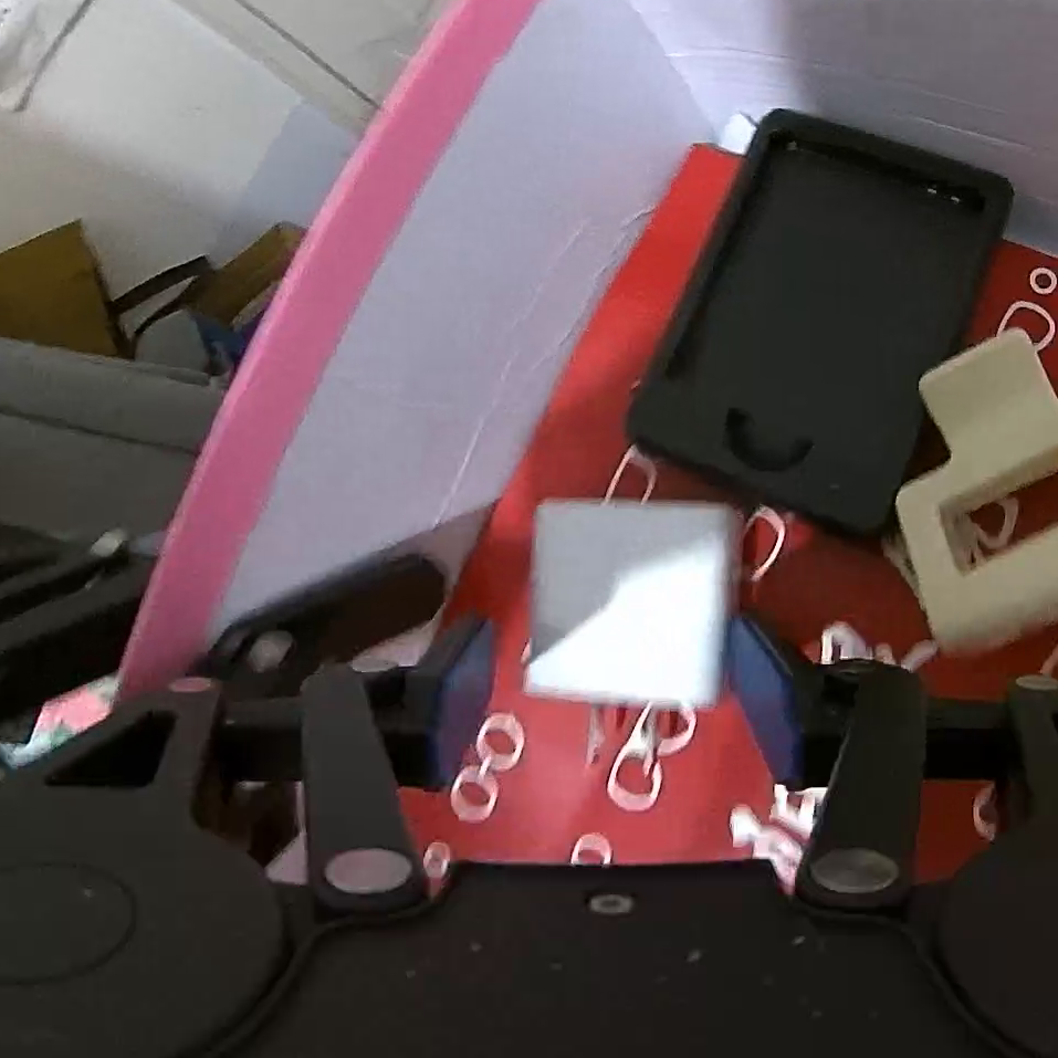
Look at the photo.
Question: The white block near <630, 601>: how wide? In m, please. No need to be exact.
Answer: 0.04 m, roughly.

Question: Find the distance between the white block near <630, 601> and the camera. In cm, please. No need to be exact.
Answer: It's about 15 cm away.

